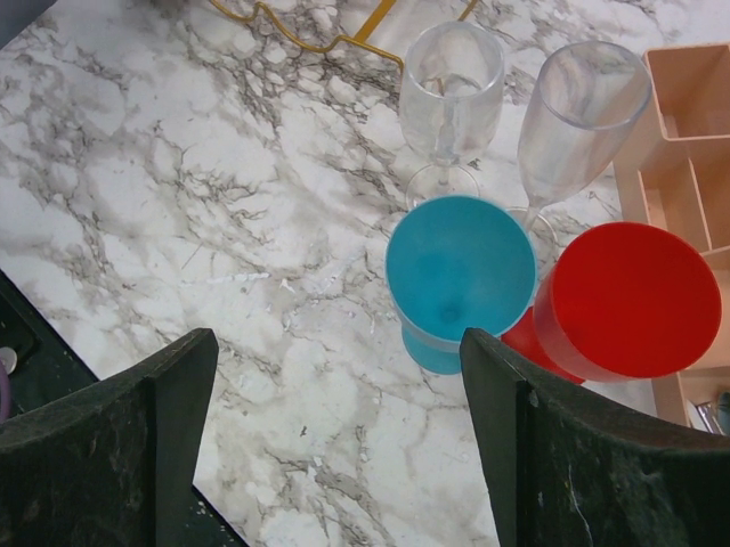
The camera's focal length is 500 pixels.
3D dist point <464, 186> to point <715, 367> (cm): 24
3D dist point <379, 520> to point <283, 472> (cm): 9
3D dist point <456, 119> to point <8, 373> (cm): 45
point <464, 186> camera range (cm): 46
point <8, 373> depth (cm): 45
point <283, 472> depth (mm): 401
